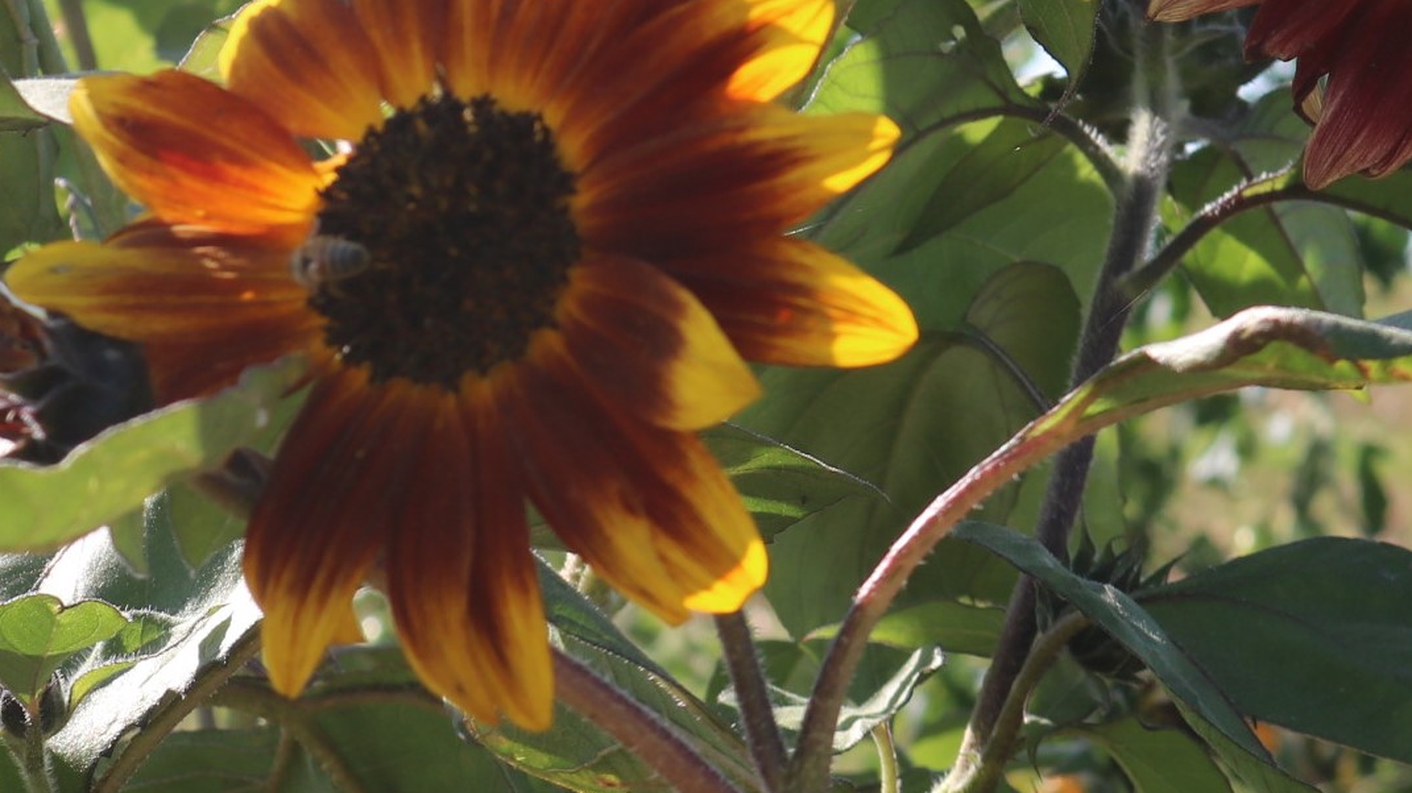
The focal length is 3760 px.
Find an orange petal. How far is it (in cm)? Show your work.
Pixel: (197, 153)
Endpoints: (77, 94), (311, 208)
Size in pixels = √((311 − 77)² + (208 − 94)²) = 260 px
Physical size ≈ 3.8 cm
Distance from the camera = focal length × physical size / size in pixels = 3760 × 3.8 / 260 = 55.0 cm
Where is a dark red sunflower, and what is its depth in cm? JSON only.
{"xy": [491, 249], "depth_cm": 55.1}
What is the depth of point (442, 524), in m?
0.54
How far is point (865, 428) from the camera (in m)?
0.82
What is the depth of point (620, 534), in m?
0.53
